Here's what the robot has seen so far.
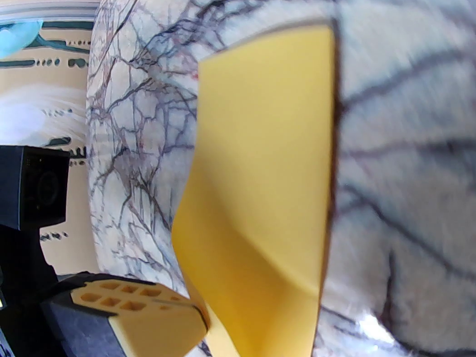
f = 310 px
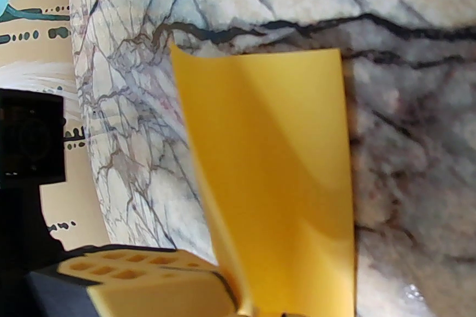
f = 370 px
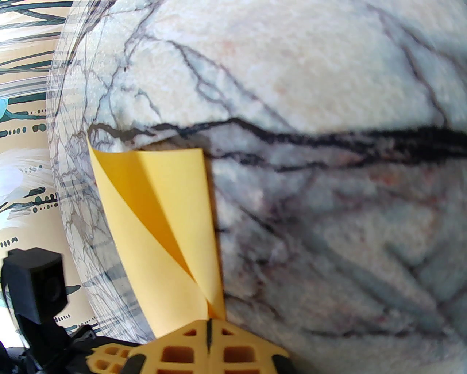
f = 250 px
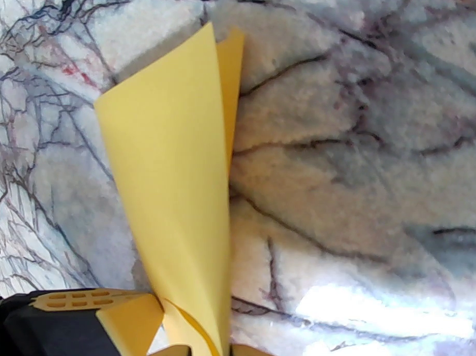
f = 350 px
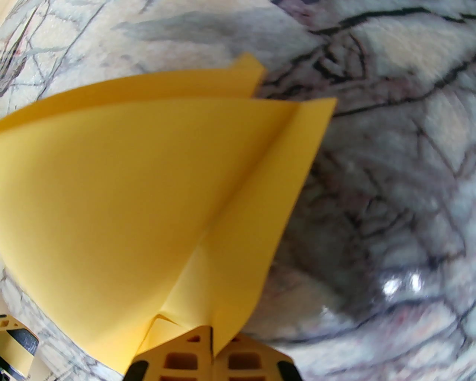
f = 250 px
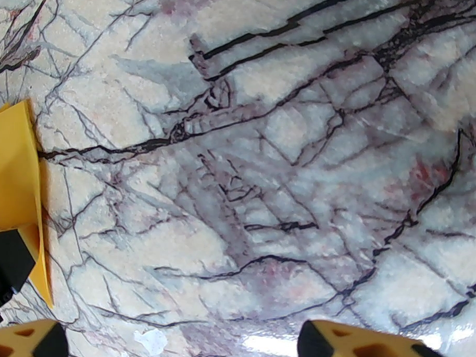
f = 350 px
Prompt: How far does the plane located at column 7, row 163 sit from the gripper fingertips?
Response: Measured at the fingertips, my distance to the plane located at column 7, row 163 is 28.0 cm.

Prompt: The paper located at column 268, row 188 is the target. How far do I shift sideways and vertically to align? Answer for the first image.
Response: Along its own axes, the gripper should go toward the paper located at column 268, row 188 by 0.0 cm left and 2.8 cm up.

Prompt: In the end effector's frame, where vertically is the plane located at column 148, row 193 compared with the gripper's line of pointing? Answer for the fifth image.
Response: The gripper's vertical error to the plane located at column 148, row 193, expressed in its own frame, is 5.0 cm up.

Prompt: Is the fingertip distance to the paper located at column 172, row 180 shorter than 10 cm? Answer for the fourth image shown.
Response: Yes.

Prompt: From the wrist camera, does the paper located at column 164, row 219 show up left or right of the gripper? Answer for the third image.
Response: The paper located at column 164, row 219 lies to the gripper's left.

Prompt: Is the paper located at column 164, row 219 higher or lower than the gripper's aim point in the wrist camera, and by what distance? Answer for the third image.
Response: Viewed through the wrist-mounted camera, the paper located at column 164, row 219 is displaced vertically from the gripper's boresight by 3.1 cm up.

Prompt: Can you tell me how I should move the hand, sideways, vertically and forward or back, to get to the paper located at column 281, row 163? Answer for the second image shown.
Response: I can touch the paper located at column 281, row 163 with my fingertips by moving 0.2 cm right, 1.5 cm up and 4.5 cm forward.

